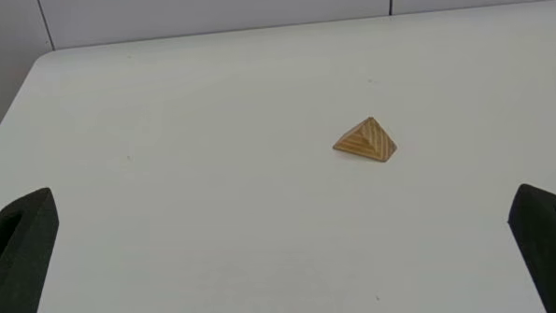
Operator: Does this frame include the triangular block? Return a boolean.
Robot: True
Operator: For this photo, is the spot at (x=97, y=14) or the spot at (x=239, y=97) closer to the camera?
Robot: spot at (x=239, y=97)
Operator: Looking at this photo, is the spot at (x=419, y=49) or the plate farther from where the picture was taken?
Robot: Plate not found.
